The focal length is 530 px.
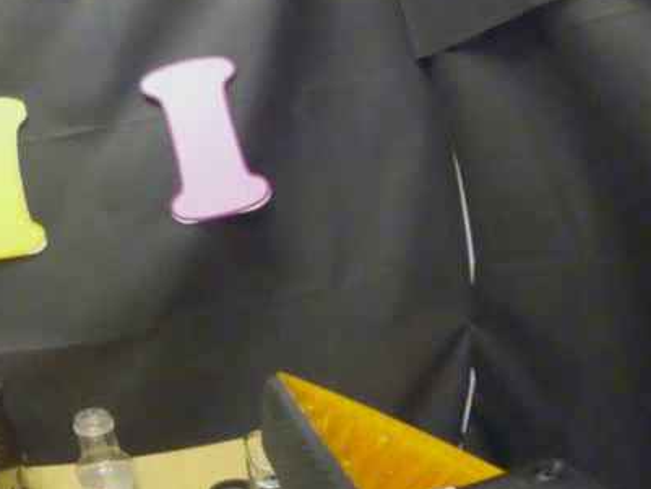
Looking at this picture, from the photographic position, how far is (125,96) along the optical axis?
0.77 m

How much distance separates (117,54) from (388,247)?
0.60m

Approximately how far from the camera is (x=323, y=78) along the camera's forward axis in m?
0.90

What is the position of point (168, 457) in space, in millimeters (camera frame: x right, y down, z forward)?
(-197, 354, 678)

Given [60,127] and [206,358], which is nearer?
[60,127]

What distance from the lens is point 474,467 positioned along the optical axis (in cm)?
10.7

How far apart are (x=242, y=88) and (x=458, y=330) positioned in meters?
0.65

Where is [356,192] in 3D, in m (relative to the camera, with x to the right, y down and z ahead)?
(0.056, -0.100, 0.919)

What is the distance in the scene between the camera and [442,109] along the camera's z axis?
0.94 metres

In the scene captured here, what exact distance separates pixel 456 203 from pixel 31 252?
0.76 m

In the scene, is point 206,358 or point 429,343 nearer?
point 206,358

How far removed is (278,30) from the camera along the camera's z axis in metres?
0.84

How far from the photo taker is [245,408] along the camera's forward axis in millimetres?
857

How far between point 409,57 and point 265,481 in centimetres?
83.0

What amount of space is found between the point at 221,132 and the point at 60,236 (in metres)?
0.32

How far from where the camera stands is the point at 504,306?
90.5 centimetres

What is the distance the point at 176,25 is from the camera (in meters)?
0.80

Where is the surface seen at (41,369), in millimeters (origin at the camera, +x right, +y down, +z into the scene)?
(-422, 236, 708)

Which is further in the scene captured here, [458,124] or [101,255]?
[458,124]

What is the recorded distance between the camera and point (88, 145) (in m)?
0.75

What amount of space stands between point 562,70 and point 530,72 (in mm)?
67
